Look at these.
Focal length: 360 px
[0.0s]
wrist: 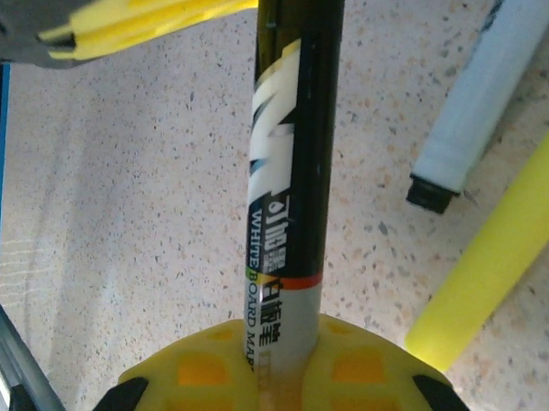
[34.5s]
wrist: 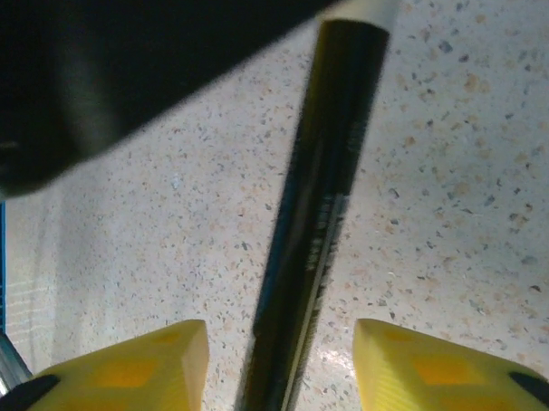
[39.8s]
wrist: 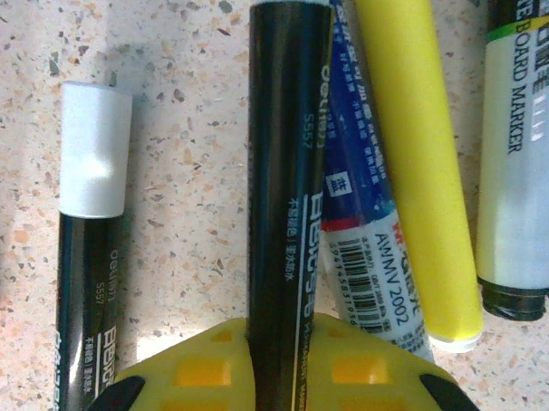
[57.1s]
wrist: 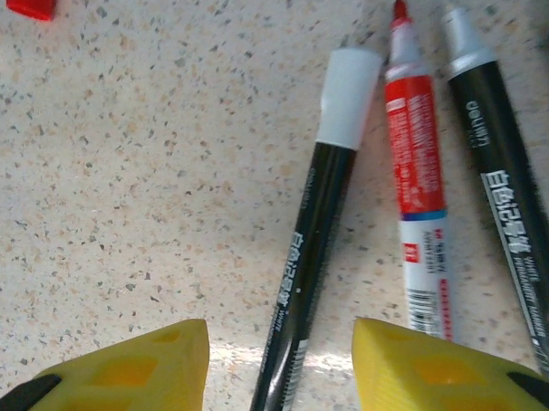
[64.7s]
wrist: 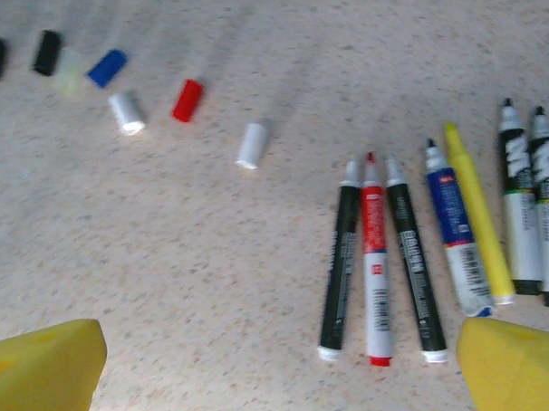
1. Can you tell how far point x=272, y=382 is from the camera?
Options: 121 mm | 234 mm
234 mm
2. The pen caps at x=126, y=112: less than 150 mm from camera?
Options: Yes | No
No
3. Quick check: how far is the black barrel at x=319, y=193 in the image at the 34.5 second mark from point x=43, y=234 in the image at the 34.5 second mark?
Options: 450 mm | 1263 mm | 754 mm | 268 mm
450 mm
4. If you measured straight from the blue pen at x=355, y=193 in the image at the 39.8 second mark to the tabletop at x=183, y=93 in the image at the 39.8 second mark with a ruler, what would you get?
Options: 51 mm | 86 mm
51 mm
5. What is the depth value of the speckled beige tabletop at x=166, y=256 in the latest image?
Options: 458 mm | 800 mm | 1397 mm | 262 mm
262 mm
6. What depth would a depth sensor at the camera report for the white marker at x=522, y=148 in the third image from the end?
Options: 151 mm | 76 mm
76 mm
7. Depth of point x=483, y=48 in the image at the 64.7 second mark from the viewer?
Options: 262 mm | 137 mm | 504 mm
262 mm
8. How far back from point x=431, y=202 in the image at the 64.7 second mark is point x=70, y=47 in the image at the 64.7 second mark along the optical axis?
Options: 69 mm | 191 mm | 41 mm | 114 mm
69 mm
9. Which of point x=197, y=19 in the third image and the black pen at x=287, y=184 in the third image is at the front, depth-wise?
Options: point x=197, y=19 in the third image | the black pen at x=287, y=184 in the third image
the black pen at x=287, y=184 in the third image
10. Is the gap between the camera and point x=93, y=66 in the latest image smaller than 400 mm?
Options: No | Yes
Yes
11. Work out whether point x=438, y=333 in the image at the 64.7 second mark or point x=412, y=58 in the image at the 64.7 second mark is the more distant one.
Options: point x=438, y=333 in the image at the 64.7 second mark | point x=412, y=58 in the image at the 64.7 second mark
point x=412, y=58 in the image at the 64.7 second mark
